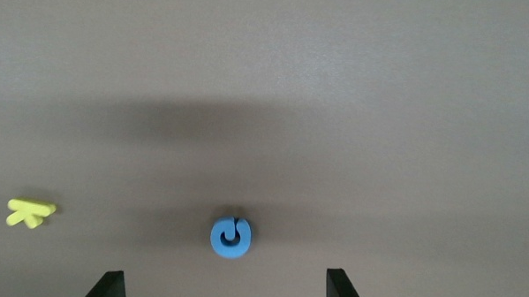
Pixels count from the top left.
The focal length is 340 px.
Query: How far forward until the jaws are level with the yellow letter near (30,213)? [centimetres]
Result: 10.5 centimetres
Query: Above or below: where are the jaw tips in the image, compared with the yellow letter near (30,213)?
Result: Below
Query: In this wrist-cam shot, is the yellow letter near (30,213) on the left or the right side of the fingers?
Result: Left
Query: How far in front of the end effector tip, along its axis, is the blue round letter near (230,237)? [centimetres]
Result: 10.0 centimetres
